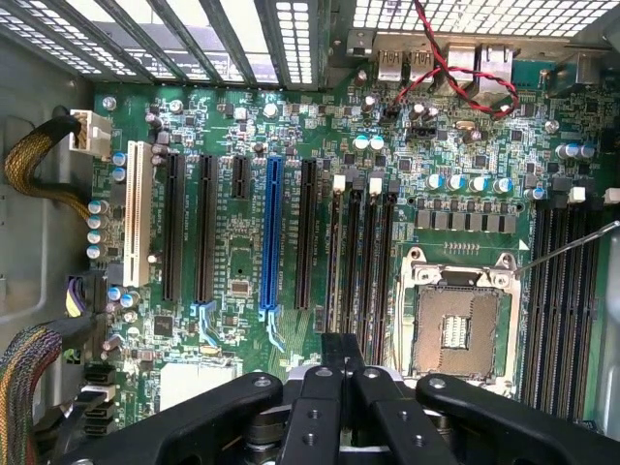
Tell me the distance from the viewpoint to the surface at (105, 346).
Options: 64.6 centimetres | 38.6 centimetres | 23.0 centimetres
23.0 centimetres
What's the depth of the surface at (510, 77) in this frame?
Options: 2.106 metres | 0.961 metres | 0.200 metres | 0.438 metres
0.200 metres
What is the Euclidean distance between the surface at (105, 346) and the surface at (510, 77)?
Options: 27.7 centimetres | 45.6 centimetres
27.7 centimetres
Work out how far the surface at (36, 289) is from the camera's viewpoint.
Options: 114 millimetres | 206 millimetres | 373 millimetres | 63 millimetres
206 millimetres
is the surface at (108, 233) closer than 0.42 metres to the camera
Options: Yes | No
Yes
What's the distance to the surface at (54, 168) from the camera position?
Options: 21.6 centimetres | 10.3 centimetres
21.6 centimetres
